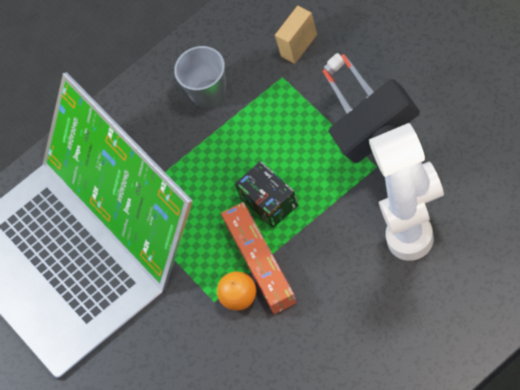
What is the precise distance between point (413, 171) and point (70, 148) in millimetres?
692

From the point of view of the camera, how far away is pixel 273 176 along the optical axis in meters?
3.31

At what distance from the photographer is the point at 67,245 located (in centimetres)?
336.3

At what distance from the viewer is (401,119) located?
3.21m

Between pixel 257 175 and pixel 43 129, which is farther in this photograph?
pixel 43 129

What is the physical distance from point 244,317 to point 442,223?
0.37 metres

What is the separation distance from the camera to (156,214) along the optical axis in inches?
127.20

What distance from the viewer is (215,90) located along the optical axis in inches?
133.78

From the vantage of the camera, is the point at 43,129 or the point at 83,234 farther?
the point at 43,129

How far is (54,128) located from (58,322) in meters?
0.35

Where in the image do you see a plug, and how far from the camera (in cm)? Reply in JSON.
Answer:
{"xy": [335, 63], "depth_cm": 329.9}

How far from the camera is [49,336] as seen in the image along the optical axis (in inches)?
129.43

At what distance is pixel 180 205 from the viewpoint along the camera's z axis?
10.400 feet

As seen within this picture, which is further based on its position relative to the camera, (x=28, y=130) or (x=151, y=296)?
(x=28, y=130)

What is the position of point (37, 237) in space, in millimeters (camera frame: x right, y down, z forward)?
(-390, 75, 3381)

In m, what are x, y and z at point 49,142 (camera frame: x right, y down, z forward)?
(-0.372, -0.093, 3.410)

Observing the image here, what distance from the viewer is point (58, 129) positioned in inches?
132.83

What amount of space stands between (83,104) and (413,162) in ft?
2.21
